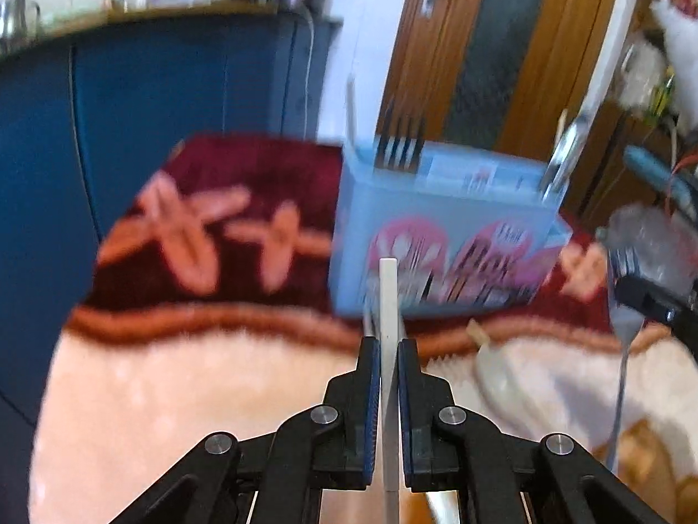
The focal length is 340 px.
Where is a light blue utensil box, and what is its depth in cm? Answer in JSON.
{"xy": [475, 237], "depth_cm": 22.2}
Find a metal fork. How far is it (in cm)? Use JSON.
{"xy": [404, 132], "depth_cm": 16.9}
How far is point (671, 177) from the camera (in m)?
0.399
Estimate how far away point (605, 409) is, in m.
0.210
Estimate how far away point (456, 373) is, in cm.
21.1
